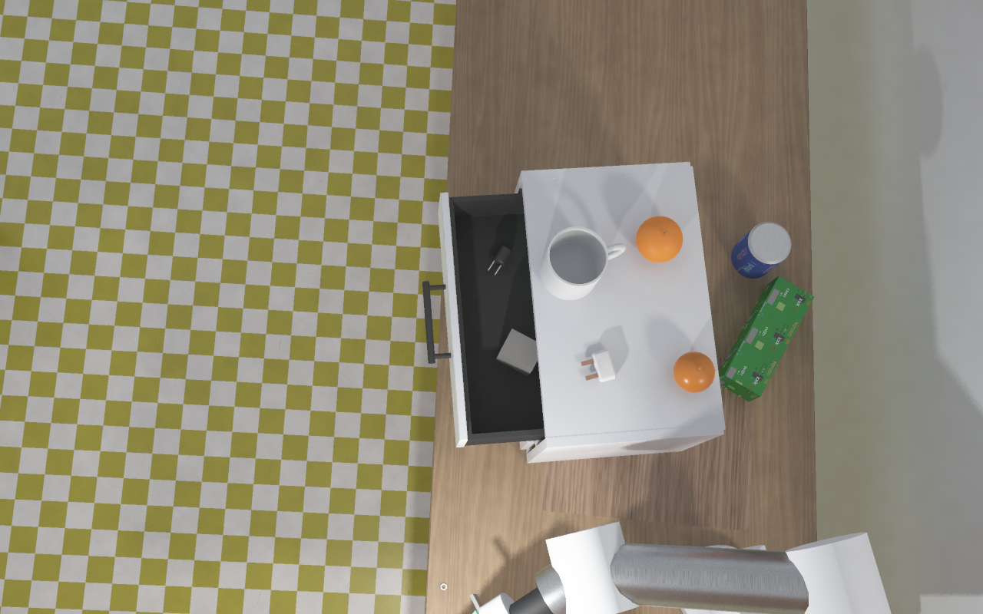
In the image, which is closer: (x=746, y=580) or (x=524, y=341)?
(x=746, y=580)

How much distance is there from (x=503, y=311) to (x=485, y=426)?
0.186 meters

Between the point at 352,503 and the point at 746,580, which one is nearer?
the point at 746,580

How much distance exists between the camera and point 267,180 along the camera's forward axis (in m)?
2.710

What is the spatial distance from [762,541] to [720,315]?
0.390 meters

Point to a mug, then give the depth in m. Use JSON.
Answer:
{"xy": [576, 262], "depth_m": 1.766}

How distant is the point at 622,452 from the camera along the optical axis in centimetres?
190.8

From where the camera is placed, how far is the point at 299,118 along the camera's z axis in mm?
2748

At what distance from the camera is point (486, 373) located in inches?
72.73

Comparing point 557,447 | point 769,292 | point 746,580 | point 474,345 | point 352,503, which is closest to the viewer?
point 746,580

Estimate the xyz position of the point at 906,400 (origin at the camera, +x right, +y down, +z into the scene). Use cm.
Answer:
(70.9, 15.9, 201.1)

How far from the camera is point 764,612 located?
155.6 cm

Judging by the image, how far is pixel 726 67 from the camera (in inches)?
84.60

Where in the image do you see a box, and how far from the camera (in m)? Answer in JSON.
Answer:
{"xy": [764, 338], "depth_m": 1.973}

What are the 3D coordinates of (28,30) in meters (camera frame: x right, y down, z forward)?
(-1.079, -0.645, 2.742)

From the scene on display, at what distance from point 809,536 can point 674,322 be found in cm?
49.3

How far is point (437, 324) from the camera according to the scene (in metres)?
2.669

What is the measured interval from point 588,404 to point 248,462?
1.098 metres

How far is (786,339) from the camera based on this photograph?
1975mm
